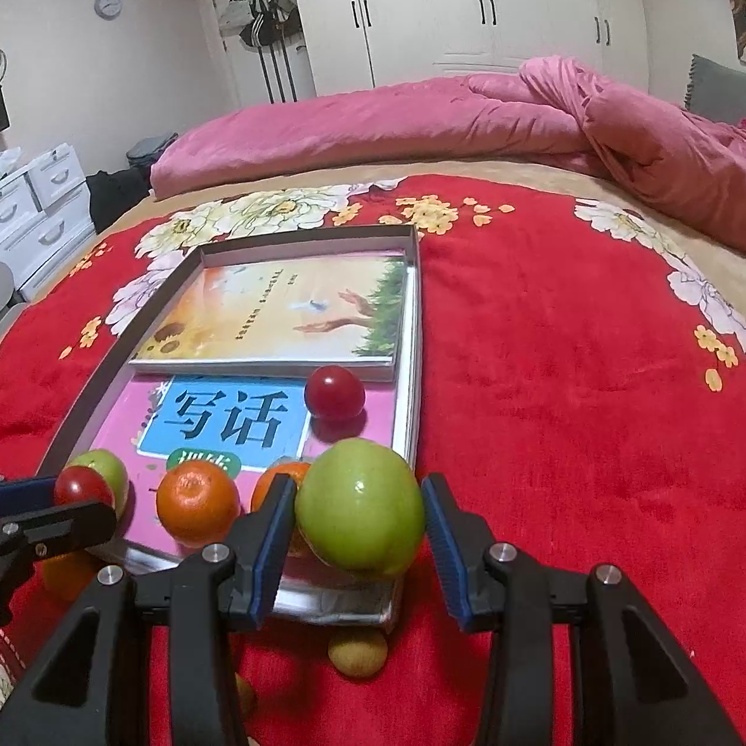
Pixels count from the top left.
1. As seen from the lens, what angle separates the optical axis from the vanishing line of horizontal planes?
approx. 48 deg
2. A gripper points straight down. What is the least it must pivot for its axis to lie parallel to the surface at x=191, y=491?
approx. 82 deg
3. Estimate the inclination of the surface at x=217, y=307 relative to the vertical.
approx. 86 deg
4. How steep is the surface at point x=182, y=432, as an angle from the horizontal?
approx. 2 deg
